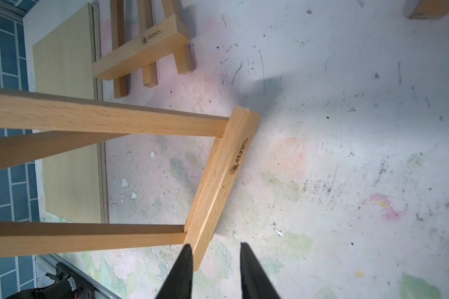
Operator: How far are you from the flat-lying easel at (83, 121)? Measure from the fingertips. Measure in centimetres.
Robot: 11.8 cm.
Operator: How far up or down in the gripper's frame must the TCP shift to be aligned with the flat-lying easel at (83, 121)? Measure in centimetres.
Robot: 5.5 cm up.
